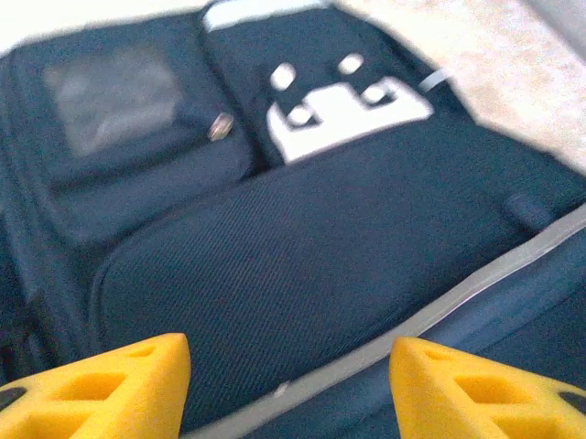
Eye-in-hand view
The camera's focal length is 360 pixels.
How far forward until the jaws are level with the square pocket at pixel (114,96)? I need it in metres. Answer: 0.176 m ahead.
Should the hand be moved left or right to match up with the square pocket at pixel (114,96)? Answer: Left!
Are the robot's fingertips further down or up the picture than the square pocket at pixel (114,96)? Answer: In the picture, the robot's fingertips appear further down.
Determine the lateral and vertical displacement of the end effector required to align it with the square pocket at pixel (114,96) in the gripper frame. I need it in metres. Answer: Go 0.115 m left and 0.043 m up.
